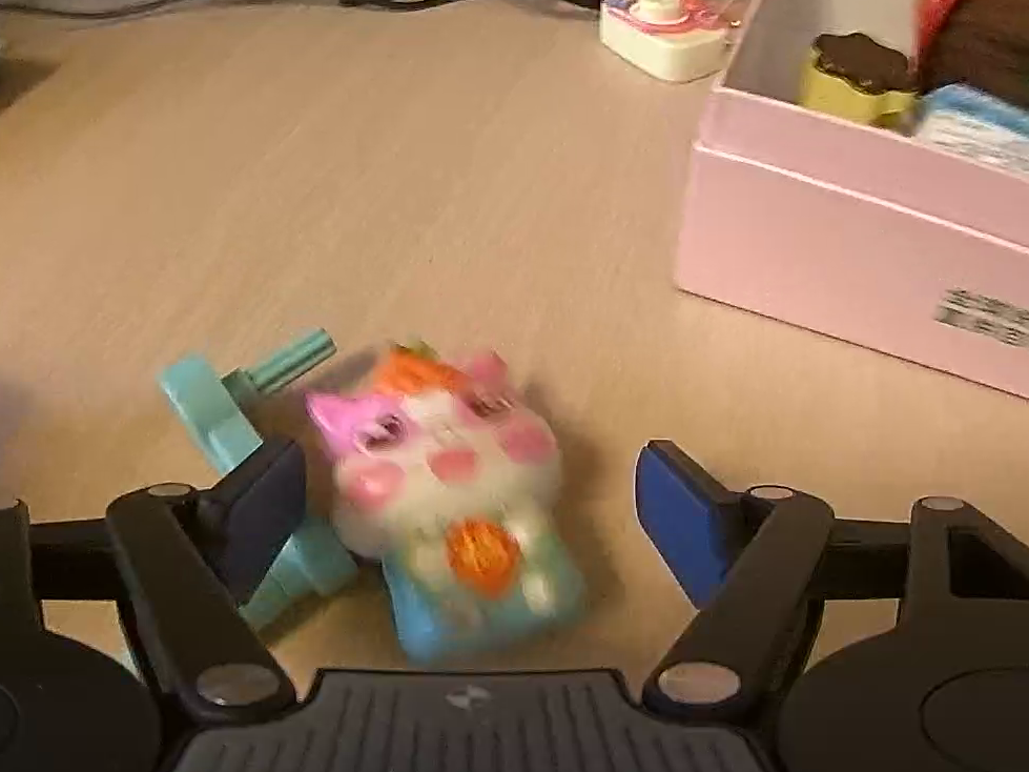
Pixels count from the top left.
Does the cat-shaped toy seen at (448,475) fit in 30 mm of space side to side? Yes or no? No
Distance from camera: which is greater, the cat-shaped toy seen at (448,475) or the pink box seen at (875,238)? pink box
